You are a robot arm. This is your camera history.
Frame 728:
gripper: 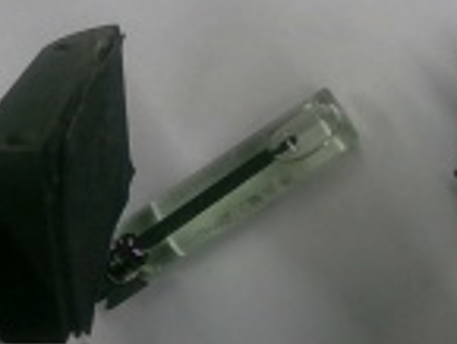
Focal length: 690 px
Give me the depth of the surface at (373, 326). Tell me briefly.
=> 10.7 cm from the camera.
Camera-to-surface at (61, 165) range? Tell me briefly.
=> That's 7.3 cm.
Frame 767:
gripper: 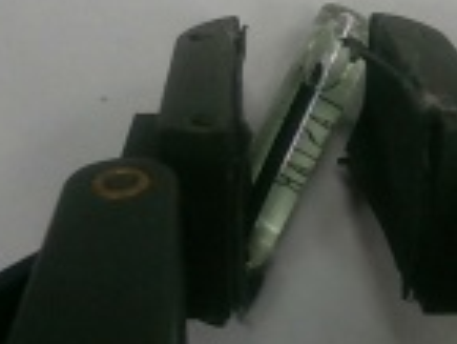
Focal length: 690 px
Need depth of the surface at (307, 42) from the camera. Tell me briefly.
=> I'd say 11.0 cm.
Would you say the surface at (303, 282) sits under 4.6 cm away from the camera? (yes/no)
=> no
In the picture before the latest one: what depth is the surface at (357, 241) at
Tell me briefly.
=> Roughly 10.9 cm.
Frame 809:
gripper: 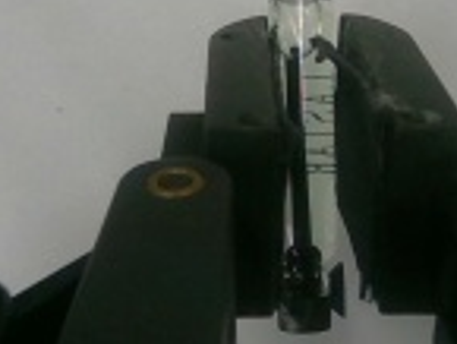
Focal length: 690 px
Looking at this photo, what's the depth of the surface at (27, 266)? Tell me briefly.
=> Looks like 15.1 cm.
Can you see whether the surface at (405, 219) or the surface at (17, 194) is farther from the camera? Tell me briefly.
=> The surface at (17, 194) is farther.
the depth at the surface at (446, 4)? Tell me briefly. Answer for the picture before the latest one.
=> Approximately 10.8 cm.
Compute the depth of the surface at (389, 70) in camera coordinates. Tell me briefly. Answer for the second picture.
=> Roughly 8.5 cm.
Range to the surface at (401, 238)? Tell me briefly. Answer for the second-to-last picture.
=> 8.1 cm.
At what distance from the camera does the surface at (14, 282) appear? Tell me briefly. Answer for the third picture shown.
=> 15.1 cm or so.
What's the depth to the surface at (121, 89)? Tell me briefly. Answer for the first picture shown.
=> Maybe 9.7 cm.
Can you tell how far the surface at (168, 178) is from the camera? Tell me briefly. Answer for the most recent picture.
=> Close to 7.5 cm.
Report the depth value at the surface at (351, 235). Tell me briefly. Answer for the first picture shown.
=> About 11.0 cm.
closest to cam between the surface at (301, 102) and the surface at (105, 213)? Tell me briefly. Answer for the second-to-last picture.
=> The surface at (105, 213), I think.
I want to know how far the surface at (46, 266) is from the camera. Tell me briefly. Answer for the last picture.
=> About 14.9 cm from the camera.
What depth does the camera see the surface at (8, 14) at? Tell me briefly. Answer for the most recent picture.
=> The depth is 16.1 cm.
